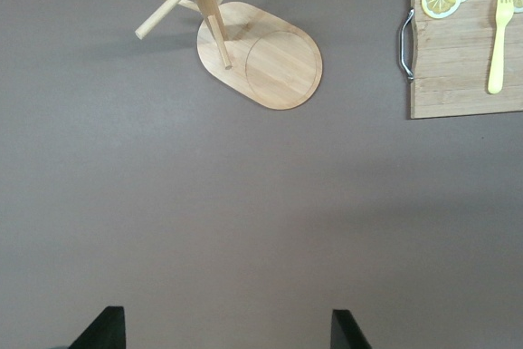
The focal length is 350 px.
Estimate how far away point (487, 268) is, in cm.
64.8
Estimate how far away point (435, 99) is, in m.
0.585
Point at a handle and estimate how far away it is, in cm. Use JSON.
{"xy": [496, 73], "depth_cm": 57.1}
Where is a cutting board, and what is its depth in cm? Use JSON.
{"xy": [451, 46], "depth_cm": 57.0}
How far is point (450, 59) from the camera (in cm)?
57.4
